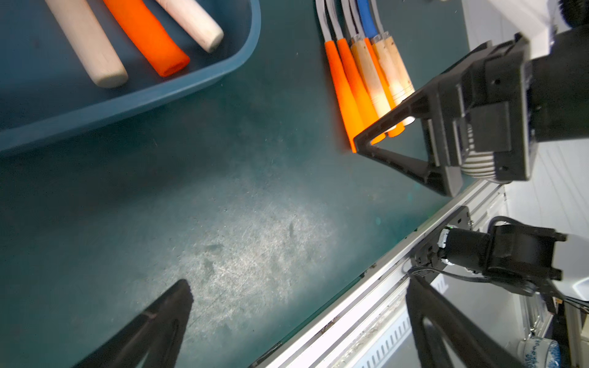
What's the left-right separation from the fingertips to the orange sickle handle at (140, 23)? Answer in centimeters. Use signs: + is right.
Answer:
-12.7
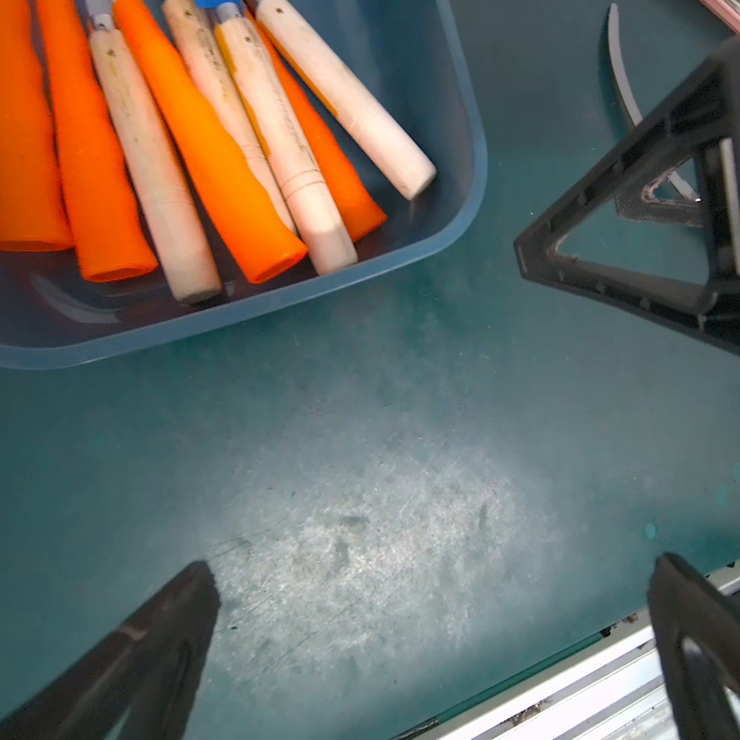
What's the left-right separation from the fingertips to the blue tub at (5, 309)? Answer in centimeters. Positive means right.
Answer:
-17.9
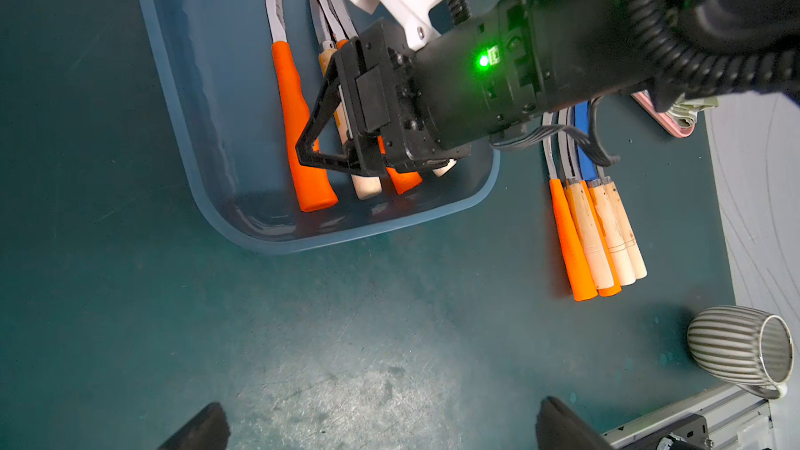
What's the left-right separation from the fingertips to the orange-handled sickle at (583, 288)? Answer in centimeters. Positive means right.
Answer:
25.8
